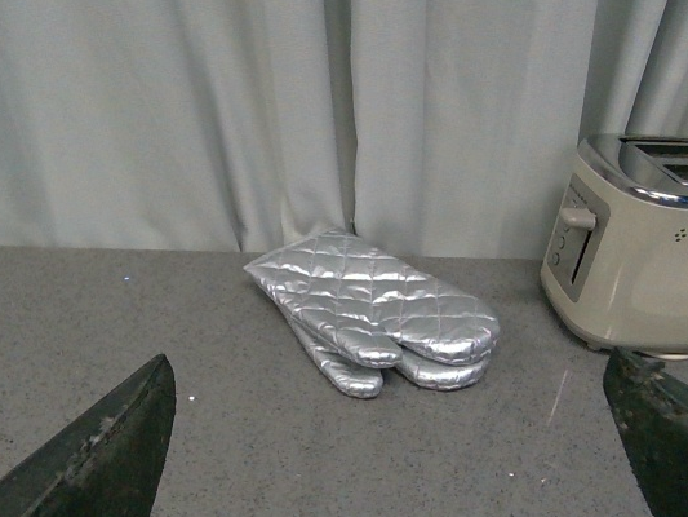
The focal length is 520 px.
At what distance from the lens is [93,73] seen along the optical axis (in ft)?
1.867

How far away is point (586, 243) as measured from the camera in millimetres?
509

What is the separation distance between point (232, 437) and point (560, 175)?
18.89 inches

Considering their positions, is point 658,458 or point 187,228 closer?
point 658,458

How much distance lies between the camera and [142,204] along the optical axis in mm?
659

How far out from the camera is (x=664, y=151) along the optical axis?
0.568 m

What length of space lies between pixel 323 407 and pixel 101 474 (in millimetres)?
405

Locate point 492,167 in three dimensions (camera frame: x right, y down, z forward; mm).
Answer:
(182, -111, 637)

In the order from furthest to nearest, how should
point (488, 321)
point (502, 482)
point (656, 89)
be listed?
1. point (656, 89)
2. point (488, 321)
3. point (502, 482)

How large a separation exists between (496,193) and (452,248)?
0.311ft

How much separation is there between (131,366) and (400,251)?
0.362 metres

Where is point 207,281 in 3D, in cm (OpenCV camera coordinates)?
(-16.8, 2.8, 62.9)

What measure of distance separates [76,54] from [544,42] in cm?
50.3

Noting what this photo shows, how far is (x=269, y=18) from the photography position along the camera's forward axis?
522 millimetres

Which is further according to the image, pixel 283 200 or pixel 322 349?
pixel 283 200

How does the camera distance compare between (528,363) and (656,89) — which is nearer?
(528,363)

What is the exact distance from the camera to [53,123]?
0.598 metres

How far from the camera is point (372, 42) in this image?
1.737 ft

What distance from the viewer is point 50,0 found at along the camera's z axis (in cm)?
53.2

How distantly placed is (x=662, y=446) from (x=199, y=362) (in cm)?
47.0

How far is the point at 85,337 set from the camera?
1.733 feet

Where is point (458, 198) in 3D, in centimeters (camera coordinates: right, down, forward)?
(14.7, -7.6, 66.3)

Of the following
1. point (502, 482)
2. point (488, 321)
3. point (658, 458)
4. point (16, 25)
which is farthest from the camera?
point (16, 25)
